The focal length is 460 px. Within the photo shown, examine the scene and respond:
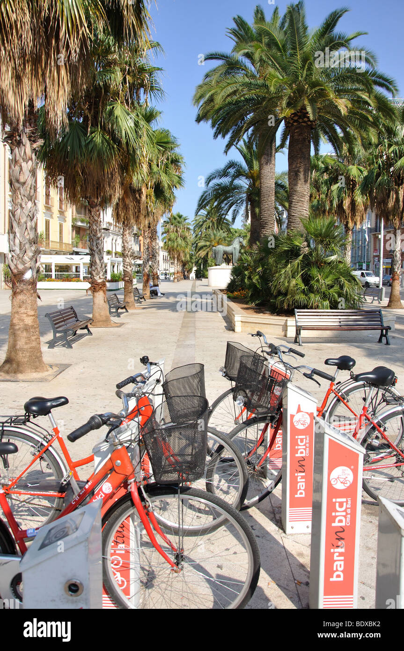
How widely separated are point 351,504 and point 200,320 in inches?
555

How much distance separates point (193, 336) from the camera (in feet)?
38.8

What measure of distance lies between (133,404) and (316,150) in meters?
15.6

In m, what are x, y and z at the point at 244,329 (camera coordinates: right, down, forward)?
(1.17, 0.12, 12.70)

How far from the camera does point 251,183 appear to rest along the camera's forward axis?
23281 millimetres

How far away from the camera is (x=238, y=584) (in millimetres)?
2465

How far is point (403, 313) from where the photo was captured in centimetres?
1797

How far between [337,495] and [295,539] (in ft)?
3.52

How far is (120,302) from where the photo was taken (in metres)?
16.3

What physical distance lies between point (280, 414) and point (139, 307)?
17837 mm

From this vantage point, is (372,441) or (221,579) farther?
(372,441)

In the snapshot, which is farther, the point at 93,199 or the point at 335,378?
the point at 93,199

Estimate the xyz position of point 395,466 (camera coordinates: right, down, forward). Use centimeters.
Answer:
(151, 111, 362)

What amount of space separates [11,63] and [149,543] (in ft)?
19.7

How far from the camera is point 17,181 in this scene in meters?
6.96

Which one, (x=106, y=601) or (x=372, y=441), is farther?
(x=372, y=441)

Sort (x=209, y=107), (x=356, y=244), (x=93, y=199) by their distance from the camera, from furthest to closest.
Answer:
1. (x=356, y=244)
2. (x=209, y=107)
3. (x=93, y=199)

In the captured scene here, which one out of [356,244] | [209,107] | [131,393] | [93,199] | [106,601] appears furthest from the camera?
[356,244]

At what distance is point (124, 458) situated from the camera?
2287mm

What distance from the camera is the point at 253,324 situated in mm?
12445

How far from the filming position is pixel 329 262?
40.6 ft

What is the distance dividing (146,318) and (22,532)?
46.0ft

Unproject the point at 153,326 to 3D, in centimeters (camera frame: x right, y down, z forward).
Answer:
(-146, 4, 1392)
